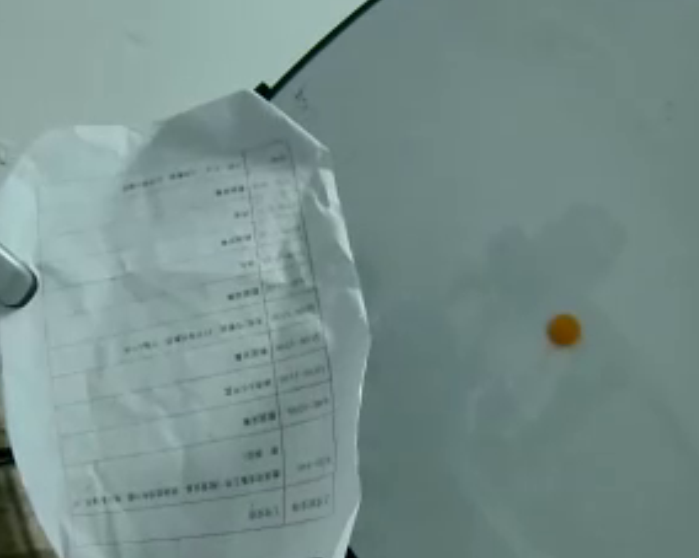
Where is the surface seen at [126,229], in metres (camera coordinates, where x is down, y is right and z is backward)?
(-0.032, -0.123, -0.193)

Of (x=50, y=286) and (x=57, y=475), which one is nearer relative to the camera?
(x=57, y=475)

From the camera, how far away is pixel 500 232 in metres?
0.411

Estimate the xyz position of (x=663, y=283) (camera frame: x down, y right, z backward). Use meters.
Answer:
(-0.012, 0.323, -0.331)

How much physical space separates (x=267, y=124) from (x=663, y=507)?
0.474m

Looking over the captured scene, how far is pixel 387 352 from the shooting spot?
0.417 meters

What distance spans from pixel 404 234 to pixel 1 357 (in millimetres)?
404

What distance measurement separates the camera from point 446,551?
325mm

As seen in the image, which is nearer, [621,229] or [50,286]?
[50,286]

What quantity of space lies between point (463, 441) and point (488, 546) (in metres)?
0.119

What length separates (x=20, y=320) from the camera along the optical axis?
0.529 ft

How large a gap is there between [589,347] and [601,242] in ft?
0.374

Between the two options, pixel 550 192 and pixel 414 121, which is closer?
pixel 550 192

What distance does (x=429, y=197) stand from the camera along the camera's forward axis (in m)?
0.457

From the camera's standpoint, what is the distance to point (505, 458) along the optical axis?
0.336 m

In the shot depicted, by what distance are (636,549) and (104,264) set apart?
0.509 meters

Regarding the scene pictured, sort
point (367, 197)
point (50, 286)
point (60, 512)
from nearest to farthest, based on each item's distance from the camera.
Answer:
1. point (60, 512)
2. point (50, 286)
3. point (367, 197)

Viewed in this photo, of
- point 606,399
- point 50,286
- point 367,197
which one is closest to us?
point 50,286

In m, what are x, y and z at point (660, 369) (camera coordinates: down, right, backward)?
(0.073, 0.312, -0.308)

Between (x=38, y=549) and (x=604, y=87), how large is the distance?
157.6 centimetres

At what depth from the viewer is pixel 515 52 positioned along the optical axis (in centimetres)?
47.4

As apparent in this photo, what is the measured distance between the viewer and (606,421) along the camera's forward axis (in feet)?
1.025

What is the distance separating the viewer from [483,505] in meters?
0.328
